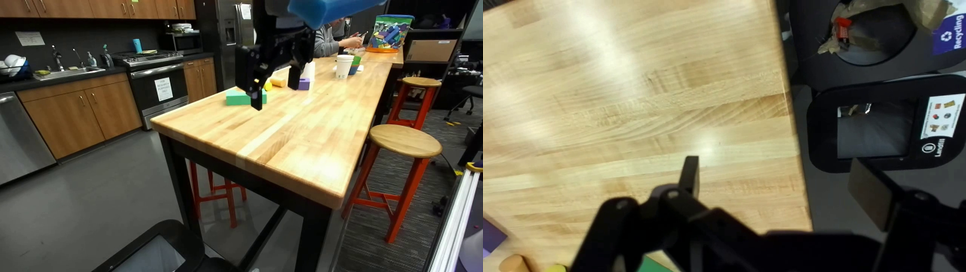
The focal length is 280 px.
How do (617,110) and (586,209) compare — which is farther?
(586,209)

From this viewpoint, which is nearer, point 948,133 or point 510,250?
point 510,250

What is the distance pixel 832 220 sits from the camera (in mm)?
1287

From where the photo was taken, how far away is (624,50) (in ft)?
0.957

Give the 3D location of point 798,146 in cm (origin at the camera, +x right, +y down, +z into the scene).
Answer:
(8.4, 1.2, 31.7)

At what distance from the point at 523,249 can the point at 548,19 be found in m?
0.468

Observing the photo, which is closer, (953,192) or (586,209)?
(586,209)

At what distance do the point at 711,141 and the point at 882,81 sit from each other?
1.917 feet

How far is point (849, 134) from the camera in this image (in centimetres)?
94.5

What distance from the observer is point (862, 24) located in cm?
79.0

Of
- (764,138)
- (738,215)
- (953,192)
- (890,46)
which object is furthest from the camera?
(953,192)

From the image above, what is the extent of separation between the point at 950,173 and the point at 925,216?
1214 millimetres

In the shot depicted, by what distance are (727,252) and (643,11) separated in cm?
25.7

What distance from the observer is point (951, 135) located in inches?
29.27

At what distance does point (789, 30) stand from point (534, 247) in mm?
736

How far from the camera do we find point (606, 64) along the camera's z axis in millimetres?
303

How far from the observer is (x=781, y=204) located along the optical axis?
0.360 m

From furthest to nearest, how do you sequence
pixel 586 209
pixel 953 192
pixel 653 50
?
pixel 953 192 → pixel 586 209 → pixel 653 50

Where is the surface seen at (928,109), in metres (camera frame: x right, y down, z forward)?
(0.528, -0.071, 0.717)

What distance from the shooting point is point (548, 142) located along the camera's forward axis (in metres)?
0.377

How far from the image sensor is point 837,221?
128.7 centimetres

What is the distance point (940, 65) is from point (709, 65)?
66.0 cm

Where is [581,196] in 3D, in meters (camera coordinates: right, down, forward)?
(-0.219, 0.093, 0.423)
